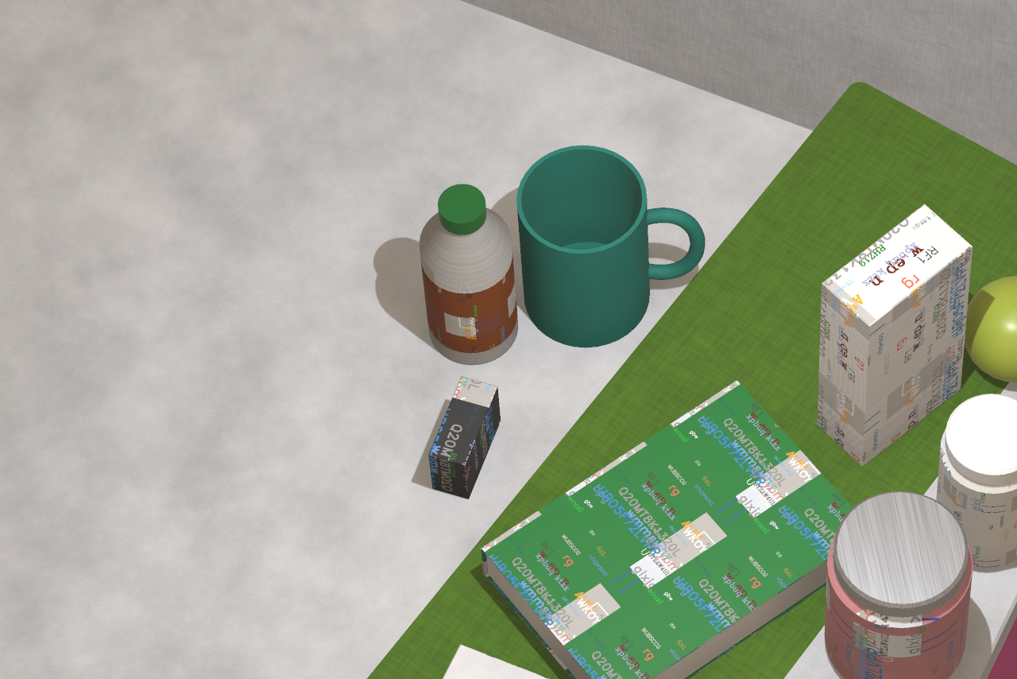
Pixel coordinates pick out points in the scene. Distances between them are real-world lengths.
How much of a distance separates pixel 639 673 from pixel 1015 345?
1.070ft

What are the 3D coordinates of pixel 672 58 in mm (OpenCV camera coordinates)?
(127, -218, 3350)

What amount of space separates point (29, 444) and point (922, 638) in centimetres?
60.3

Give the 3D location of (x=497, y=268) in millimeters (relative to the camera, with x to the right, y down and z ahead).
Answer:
(-7, -45, 2728)

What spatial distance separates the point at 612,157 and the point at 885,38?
0.50 metres

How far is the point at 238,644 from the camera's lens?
2708 millimetres

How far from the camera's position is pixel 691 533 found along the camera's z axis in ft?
8.85

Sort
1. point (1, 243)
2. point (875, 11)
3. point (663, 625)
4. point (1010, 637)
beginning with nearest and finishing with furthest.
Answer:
1. point (663, 625)
2. point (1, 243)
3. point (875, 11)
4. point (1010, 637)

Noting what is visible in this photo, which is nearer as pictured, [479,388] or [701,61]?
[479,388]

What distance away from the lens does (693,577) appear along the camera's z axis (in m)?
2.68

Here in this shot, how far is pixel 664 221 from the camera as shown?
2751mm

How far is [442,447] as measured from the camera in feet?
8.94

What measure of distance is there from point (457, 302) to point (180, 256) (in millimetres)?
222

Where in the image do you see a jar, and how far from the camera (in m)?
(898, 589), 2.574 m

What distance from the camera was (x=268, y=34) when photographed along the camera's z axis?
2.96 metres

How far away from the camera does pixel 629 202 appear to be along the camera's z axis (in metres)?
2.79

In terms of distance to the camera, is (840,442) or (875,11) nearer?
(840,442)

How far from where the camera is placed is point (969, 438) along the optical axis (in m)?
2.62

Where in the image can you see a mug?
[591,245]
